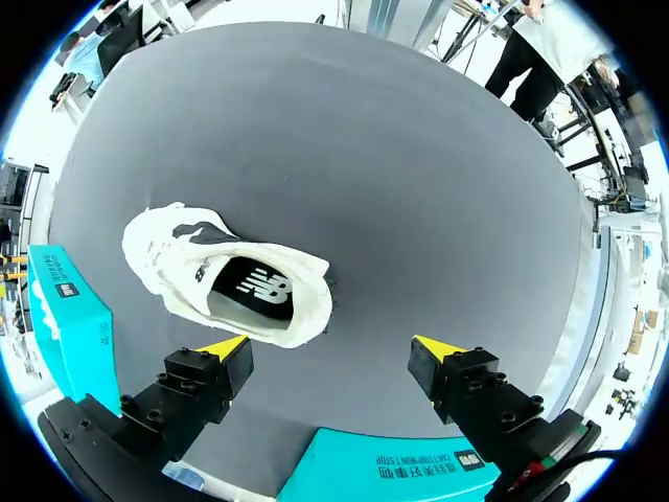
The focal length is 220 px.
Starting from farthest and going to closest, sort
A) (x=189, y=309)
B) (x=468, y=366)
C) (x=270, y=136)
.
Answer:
(x=270, y=136) > (x=189, y=309) > (x=468, y=366)

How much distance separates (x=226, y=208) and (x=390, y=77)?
313 mm

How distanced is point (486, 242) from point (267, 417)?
1.336ft

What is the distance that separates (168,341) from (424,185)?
424mm

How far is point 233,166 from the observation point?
248 millimetres

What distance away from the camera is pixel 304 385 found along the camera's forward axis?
252 mm

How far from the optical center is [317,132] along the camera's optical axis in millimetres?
251

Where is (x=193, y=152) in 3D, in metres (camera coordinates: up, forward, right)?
(0.149, 0.245, -0.199)

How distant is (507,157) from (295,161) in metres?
0.35

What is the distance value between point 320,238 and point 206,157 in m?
0.20

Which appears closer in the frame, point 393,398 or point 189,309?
point 189,309

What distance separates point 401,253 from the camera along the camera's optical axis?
0.838 feet

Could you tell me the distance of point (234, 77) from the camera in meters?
0.24

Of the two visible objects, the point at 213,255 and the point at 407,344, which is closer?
the point at 213,255

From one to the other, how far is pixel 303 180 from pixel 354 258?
111 millimetres

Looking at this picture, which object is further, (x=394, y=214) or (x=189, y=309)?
(x=394, y=214)

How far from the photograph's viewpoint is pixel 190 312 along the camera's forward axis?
159 millimetres

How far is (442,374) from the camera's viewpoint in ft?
0.24

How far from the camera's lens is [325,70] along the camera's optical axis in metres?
0.25

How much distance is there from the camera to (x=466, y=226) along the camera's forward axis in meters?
0.26

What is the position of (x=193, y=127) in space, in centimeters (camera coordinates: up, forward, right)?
(19.7, 24.4, -21.1)

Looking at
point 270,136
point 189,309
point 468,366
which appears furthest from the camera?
point 270,136

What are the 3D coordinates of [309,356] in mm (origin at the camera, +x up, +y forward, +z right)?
(-123, 252, -28)
